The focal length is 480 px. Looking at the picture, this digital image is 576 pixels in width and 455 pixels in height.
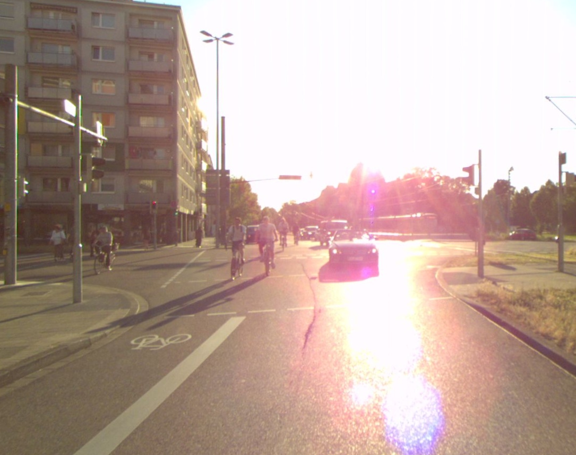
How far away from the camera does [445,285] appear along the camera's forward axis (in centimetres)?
1220

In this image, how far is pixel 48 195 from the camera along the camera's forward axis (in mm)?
43133

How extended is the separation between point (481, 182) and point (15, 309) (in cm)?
1150

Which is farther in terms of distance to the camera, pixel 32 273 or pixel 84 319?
pixel 32 273

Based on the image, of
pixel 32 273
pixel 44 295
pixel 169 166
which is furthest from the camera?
pixel 169 166

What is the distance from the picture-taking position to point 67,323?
955 cm

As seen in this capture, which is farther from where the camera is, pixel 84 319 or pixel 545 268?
pixel 545 268

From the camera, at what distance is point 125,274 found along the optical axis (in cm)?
1861

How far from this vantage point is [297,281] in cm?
1434

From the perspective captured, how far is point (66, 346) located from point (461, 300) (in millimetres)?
6988

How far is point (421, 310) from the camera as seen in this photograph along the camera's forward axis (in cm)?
898

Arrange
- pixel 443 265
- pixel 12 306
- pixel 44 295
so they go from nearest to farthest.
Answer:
1. pixel 12 306
2. pixel 44 295
3. pixel 443 265

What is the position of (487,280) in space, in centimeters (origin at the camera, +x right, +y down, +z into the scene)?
(565, 147, 1269)

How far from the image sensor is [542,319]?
6893 mm

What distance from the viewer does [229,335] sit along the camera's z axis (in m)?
7.87

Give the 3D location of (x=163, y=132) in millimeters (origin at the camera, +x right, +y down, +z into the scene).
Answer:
(-9937, -8108, 43734)

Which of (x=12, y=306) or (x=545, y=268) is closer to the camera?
(x=12, y=306)

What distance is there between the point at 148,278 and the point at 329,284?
6.59 metres

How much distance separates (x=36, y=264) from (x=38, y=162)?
22110 mm

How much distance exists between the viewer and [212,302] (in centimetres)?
1119

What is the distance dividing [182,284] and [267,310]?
586 cm

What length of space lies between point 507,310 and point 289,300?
487 centimetres

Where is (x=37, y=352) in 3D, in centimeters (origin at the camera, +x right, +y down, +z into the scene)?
(-316, 164, 705)
